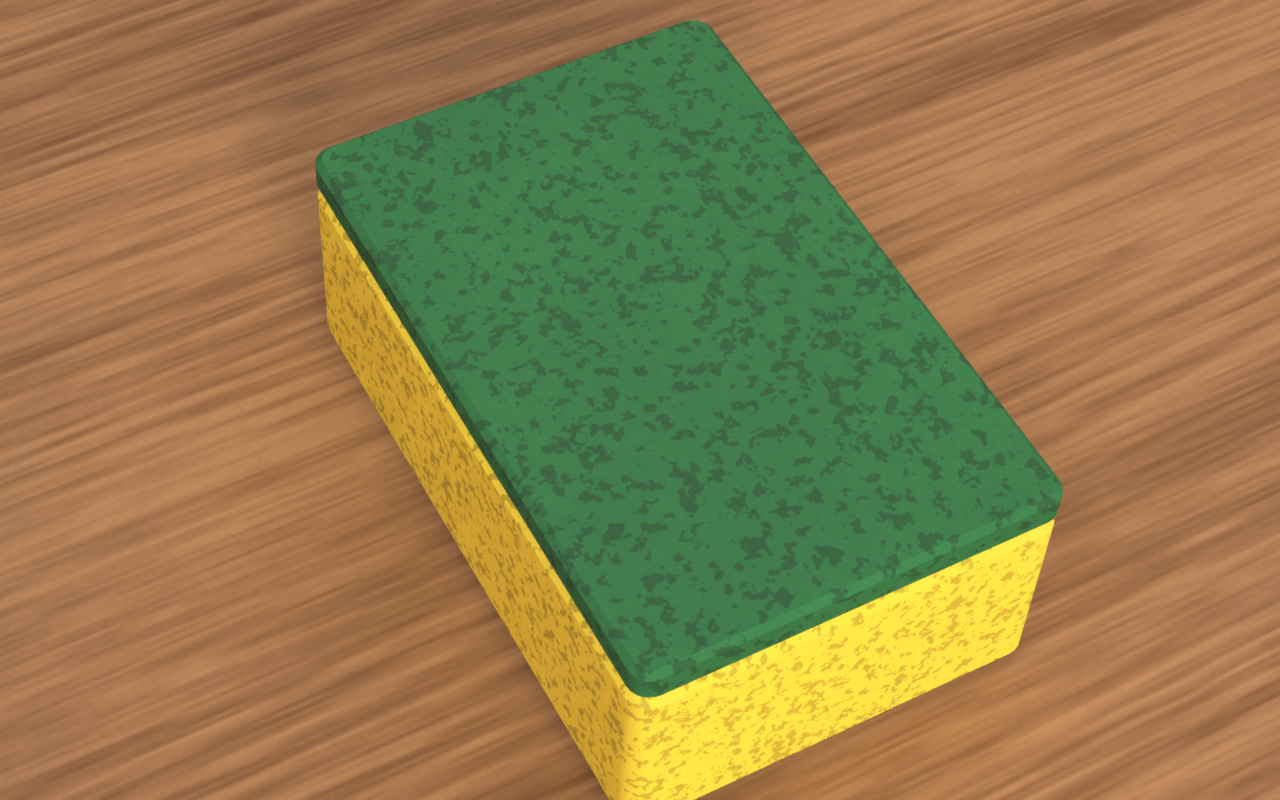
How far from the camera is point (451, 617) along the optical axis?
385mm

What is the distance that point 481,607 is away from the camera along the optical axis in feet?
1.268

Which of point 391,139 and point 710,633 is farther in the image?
point 391,139

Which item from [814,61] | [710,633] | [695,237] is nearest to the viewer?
[710,633]

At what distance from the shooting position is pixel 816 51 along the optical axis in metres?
0.459

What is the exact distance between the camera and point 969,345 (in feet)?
1.380

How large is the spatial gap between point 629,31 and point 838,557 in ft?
0.476

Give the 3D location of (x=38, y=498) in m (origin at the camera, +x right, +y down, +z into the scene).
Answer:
(-0.090, 0.015, 0.395)

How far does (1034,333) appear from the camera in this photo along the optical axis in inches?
16.64

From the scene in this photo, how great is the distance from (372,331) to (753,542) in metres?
0.075

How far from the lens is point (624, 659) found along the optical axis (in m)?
0.336

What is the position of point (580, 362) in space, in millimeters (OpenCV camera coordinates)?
(-8, -5, 364)

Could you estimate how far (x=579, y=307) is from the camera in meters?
0.370

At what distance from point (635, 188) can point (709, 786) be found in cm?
8.7

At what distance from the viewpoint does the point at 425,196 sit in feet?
1.250

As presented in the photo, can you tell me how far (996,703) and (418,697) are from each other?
0.083 meters

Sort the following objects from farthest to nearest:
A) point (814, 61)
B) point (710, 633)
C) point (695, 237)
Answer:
point (814, 61)
point (695, 237)
point (710, 633)

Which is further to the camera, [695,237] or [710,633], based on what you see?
[695,237]

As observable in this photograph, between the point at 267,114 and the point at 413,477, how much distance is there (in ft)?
0.261

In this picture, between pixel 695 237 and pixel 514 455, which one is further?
pixel 695 237

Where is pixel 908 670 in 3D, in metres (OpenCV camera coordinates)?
(0.038, 0.038, 0.370)

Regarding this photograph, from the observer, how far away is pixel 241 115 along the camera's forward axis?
44.4 centimetres

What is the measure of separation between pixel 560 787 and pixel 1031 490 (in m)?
0.078
